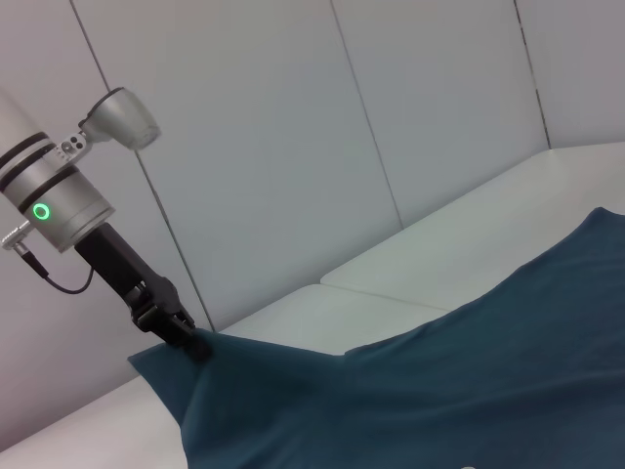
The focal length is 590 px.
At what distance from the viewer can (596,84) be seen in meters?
1.088

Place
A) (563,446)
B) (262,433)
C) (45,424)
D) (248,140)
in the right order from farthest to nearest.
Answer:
(248,140)
(45,424)
(262,433)
(563,446)

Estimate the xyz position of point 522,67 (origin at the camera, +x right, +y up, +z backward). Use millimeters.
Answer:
(403, 332, -1175)

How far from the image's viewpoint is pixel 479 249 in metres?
0.836

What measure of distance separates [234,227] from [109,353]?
0.260 metres

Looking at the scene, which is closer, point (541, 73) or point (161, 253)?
point (161, 253)

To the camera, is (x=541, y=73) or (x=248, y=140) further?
(x=541, y=73)

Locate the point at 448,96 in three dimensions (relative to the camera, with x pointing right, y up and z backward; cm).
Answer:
(24.3, 26.2, -110.8)

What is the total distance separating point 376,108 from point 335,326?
0.447 meters

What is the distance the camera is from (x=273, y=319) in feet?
2.840

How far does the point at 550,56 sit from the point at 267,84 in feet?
1.862

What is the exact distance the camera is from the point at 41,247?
81.1cm

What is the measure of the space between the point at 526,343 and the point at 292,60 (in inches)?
23.85

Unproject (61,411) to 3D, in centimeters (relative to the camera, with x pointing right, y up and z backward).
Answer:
(-35.5, -24.2, -82.5)

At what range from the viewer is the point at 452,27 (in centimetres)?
109.8

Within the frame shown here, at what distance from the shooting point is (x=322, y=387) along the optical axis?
0.590 meters

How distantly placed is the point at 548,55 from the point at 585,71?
81 millimetres

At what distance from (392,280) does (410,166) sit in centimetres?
31.4

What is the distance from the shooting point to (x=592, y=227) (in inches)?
29.46

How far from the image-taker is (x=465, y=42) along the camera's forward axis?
1113 mm

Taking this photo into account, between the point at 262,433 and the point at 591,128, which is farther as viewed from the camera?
the point at 591,128

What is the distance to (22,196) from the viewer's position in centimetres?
53.0

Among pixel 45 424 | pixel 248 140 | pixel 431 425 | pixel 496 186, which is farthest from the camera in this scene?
pixel 496 186
